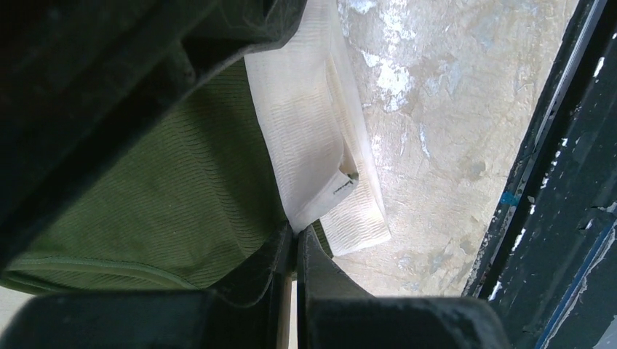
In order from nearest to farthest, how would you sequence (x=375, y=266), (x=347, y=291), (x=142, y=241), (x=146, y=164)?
(x=347, y=291), (x=146, y=164), (x=142, y=241), (x=375, y=266)

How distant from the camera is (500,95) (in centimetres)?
17.6

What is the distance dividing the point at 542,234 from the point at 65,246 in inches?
11.53

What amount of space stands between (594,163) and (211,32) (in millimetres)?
237

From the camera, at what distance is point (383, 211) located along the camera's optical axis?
19.6 centimetres

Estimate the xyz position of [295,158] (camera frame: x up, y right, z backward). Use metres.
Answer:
(0.008, -0.007, -0.141)

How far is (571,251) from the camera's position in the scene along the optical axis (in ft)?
0.726

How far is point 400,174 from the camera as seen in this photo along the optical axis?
18.9 centimetres

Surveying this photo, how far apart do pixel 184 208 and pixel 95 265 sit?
0.066m

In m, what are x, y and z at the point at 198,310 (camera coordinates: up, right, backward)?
(-0.014, -0.012, -0.032)

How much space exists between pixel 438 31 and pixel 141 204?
172mm

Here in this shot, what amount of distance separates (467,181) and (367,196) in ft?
0.217

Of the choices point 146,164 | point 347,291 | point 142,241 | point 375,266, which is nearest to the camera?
point 347,291

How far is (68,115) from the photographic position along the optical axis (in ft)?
0.121

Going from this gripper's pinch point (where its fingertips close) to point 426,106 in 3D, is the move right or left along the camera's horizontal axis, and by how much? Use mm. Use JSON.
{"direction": "right", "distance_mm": 70}

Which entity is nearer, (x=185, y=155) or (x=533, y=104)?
(x=185, y=155)

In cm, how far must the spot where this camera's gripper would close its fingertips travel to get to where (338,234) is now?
4.2

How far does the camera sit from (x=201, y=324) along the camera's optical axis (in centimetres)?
3.2

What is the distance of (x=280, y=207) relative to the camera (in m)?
0.163

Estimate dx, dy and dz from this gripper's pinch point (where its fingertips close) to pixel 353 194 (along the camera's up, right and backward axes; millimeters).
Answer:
(14, 30, -30)

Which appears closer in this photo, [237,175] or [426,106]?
[237,175]

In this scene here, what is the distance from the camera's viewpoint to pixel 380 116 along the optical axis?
0.569ft

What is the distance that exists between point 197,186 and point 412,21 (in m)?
0.134

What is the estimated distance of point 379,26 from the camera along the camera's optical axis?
15.5 centimetres

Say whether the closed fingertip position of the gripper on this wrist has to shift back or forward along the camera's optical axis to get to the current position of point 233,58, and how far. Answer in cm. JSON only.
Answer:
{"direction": "back", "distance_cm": 7.1}

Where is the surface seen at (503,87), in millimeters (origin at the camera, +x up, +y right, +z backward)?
(49, 107, -174)

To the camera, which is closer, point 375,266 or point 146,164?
point 146,164
